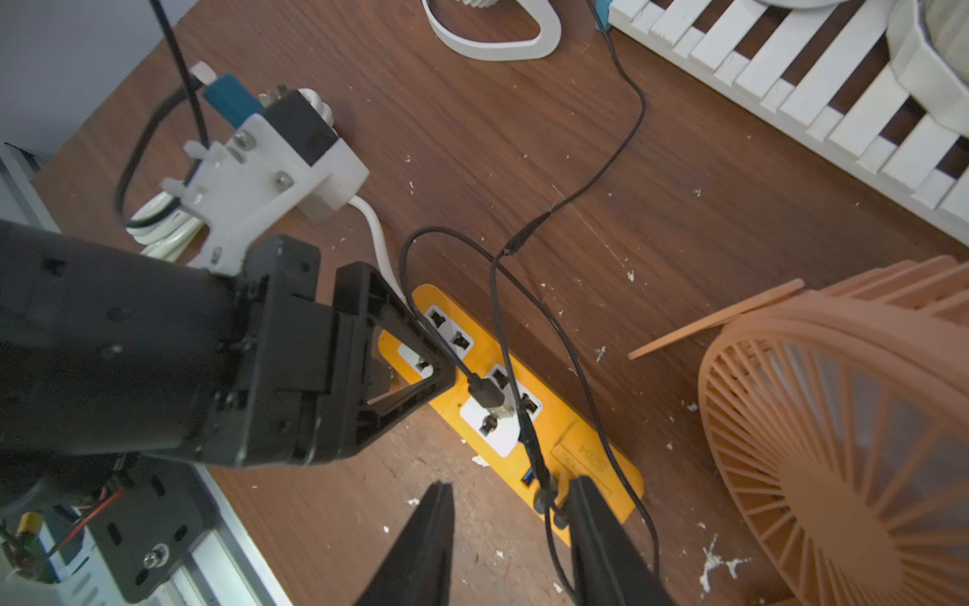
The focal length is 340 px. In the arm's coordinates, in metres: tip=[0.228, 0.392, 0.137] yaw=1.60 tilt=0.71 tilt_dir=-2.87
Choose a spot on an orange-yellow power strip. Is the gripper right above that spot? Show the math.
Orange-yellow power strip: pixel (570, 443)
Where the gripper would land: (527, 452)
Gap right in the picture ~ 0.021 m
Gap up in the picture ~ 0.003 m
Picture right, in the arm's axes = (cos(yaw), sin(yaw)) = (cos(1.60), sin(1.60)) = (-0.029, 1.000)
Picture up, in the arm's axes = (-sin(yaw), cos(yaw)) = (-1.000, -0.029)
Move = gap right * picture right + gap up * picture up = 0.021 * (-0.029, 1.000) + 0.003 * (-1.000, -0.029) = (-0.004, 0.021) m
New position = tip + move = (0.228, 0.392) + (-0.004, 0.021) = (0.224, 0.413) m
Length of the move = sqrt((-0.004)**2 + 0.021**2) = 0.021 m
Lined up (within 0.02 m)? 0.021 >= 0.02, so no
